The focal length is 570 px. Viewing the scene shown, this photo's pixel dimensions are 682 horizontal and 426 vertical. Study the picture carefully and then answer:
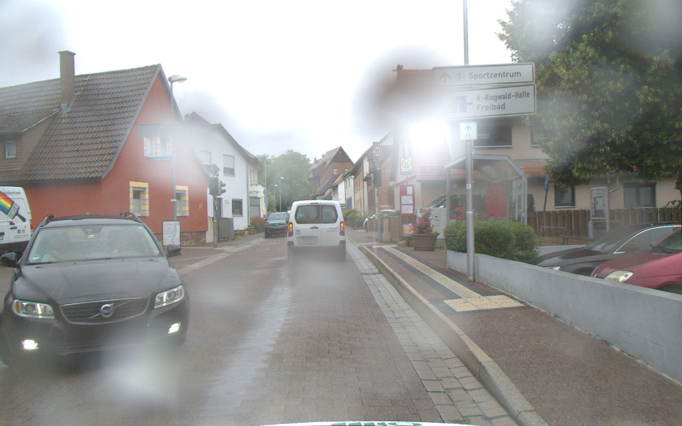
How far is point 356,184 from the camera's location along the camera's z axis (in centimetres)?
7749

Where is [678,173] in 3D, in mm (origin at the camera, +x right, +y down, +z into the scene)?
(8027, -842, 13870)

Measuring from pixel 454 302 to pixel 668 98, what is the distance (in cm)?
814

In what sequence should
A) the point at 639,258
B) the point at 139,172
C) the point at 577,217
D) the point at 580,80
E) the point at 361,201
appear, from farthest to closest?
1. the point at 361,201
2. the point at 139,172
3. the point at 577,217
4. the point at 580,80
5. the point at 639,258

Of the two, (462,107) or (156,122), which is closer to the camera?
(462,107)

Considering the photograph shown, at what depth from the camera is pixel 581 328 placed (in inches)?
238

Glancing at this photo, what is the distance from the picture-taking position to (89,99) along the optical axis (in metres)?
26.4

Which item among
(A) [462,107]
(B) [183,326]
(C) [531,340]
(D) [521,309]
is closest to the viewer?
(C) [531,340]

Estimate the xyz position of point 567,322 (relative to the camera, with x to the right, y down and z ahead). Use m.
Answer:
(2.47, 1.20, 6.41)

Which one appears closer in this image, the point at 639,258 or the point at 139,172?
the point at 639,258

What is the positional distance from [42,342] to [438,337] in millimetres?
4265

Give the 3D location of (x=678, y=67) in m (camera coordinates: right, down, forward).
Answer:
(7.88, -3.21, 13.59)

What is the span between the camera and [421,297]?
904 cm

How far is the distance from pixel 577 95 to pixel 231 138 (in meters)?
32.5

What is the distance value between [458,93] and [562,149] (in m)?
5.34

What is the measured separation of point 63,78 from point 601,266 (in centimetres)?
2558

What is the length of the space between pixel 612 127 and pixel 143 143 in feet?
63.1

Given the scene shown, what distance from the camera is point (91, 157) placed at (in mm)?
23779

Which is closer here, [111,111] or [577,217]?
[577,217]

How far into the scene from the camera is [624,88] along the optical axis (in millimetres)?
13380

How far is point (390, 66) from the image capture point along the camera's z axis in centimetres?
1002

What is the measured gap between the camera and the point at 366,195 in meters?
61.9

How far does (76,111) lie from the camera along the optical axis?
26035 millimetres
